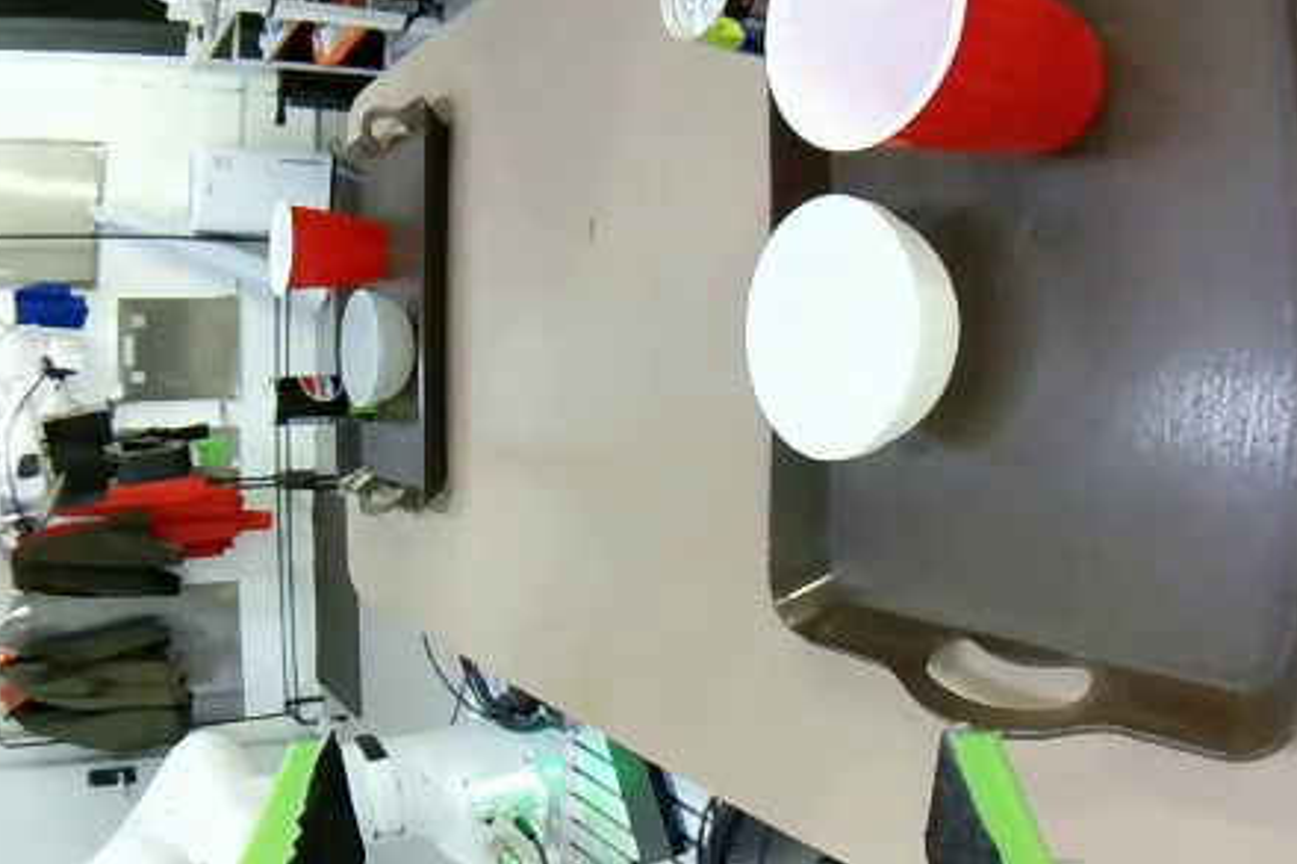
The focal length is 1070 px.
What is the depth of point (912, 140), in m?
0.344
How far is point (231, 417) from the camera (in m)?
4.402
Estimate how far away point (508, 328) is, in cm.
85.3
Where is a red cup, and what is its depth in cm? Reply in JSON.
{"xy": [912, 36], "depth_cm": 33.4}
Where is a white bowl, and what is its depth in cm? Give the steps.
Pixel: (853, 316)
Opposite edges: (853, 199), (853, 455)
Size in the image = 455 - 199 = 256 px
True size ≈ 10.6 cm
Distance from the camera = focal length · true size / size in the image = 1070 · 10.6 / 256 = 44.3 cm
